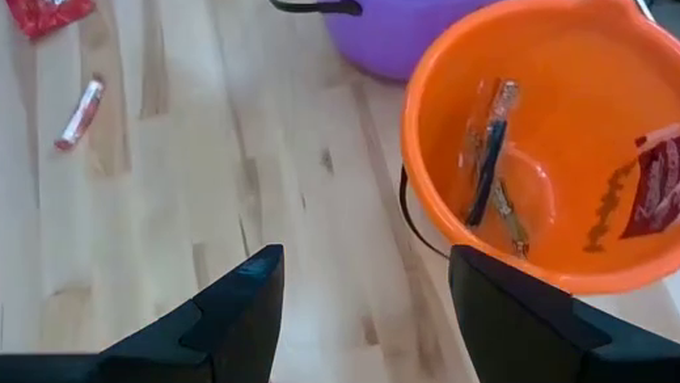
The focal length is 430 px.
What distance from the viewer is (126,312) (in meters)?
0.340

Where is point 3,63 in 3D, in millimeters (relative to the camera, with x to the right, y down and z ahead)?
(-338, -128, 422)

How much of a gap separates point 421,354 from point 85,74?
1.311 ft

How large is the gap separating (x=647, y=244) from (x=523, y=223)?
10.9 centimetres

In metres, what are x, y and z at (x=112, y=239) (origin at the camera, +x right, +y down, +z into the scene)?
(-0.194, 0.041, 0.359)

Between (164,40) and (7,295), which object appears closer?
(7,295)

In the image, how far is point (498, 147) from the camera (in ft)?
1.031

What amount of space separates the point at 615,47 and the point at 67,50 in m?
0.470

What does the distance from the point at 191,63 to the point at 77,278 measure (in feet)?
0.711

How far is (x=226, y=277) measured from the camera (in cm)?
8.4

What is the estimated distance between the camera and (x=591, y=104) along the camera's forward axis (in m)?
0.280

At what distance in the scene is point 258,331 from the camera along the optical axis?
8.0 cm

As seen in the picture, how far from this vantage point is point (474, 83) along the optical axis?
28.3cm

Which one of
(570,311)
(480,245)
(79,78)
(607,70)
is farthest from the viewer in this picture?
(79,78)

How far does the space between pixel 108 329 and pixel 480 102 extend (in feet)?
1.100

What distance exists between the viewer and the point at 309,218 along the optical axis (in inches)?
13.88

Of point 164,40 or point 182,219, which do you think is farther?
point 164,40

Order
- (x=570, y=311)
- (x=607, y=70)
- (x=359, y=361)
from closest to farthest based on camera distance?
(x=570, y=311) → (x=607, y=70) → (x=359, y=361)

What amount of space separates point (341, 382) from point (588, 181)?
232mm

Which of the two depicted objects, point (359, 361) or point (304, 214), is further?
point (304, 214)

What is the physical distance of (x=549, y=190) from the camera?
1.090ft

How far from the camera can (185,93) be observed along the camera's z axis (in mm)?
396

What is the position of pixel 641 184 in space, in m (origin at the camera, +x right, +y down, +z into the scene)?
(0.184, -0.004, 0.260)
